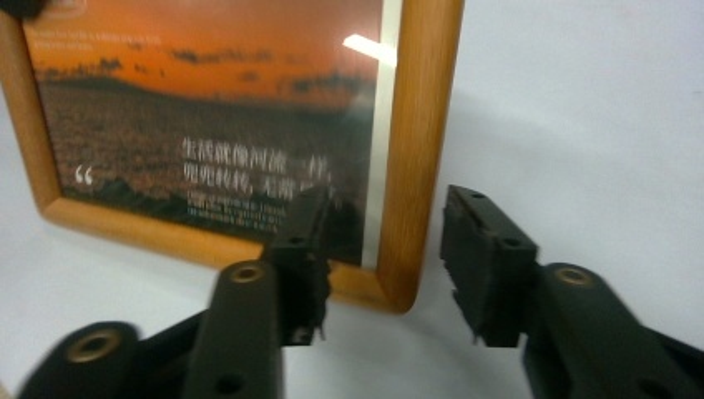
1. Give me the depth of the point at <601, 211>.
6.2 in, roughly.
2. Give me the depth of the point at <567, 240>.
6.0 in, roughly.
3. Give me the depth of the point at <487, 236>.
2.9 in, roughly.
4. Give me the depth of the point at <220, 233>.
5.5 in, roughly.
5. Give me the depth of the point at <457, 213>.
3.6 in, roughly.
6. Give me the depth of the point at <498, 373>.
5.2 in, roughly.
